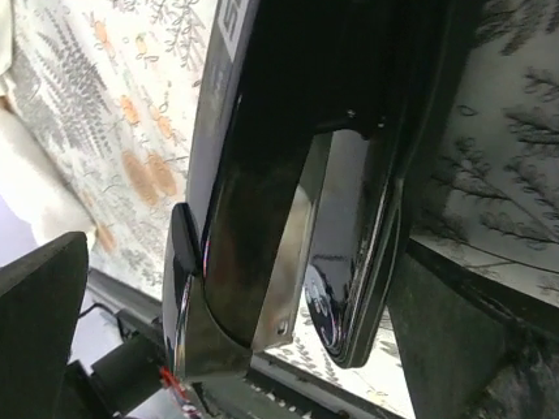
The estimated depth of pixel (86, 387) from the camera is 48.5 centimeters.
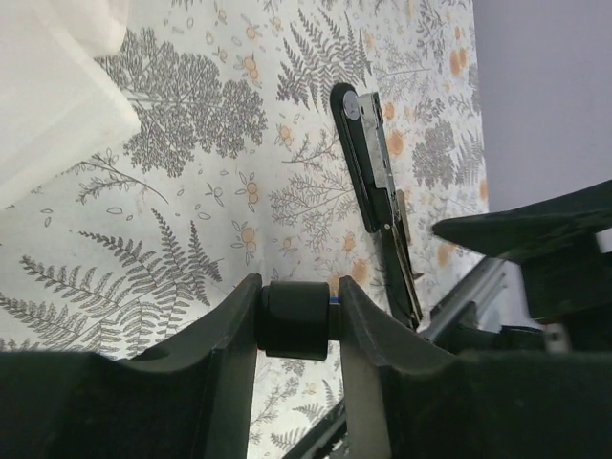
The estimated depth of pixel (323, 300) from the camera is 13.3 centimeters.
